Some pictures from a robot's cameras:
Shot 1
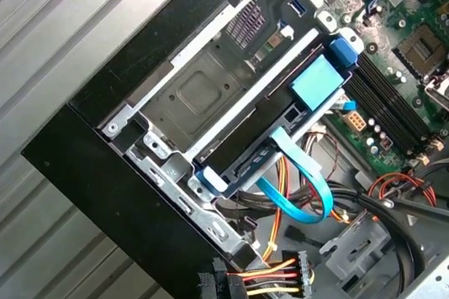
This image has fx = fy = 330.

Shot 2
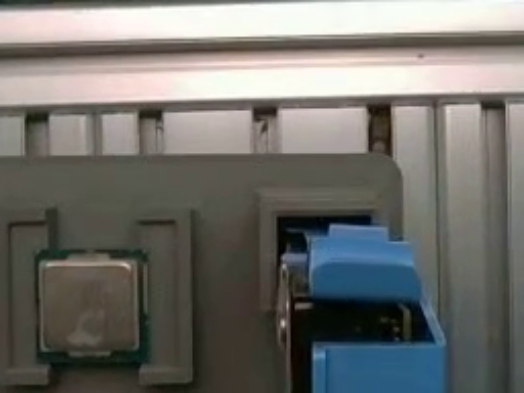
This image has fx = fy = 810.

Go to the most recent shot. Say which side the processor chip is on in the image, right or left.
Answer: Left
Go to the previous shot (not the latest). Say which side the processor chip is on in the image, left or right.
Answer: Right
